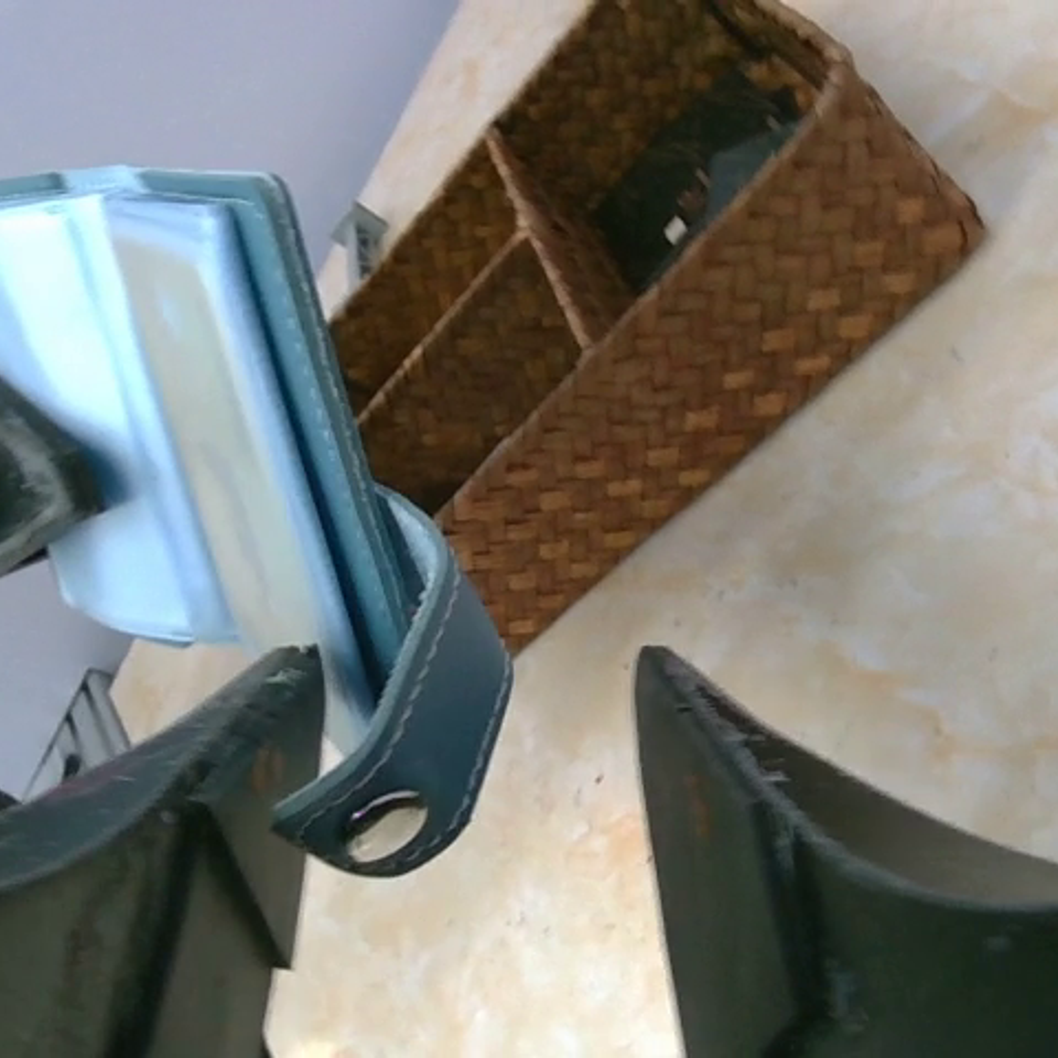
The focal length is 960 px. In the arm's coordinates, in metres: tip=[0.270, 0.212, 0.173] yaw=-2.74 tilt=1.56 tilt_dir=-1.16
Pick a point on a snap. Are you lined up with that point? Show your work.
Snap: pixel (389, 832)
Spot straight below the gripper: (473, 666)
Gap right in the image ≈ -0.008 m
Gap up in the image ≈ -0.026 m
Image right, in the arm's axes = (cos(yaw), sin(yaw)) = (cos(-2.74), sin(-2.74)) = (-0.920, -0.391)
Image up, in the arm's axes = (-sin(yaw), cos(yaw)) = (0.391, -0.920)
Move = gap right · image right + gap up · image up = -0.008 · (-0.920, -0.391) + (-0.026) · (0.391, -0.920) = (-0.003, 0.027) m
New position = tip + move = (0.270, 0.212) + (-0.003, 0.027) = (0.267, 0.239) m
Length of the move = √((-0.003)² + 0.027²) = 0.027 m
Lined up (within 0.02 m)? 0.027 ≥ 0.02, so no
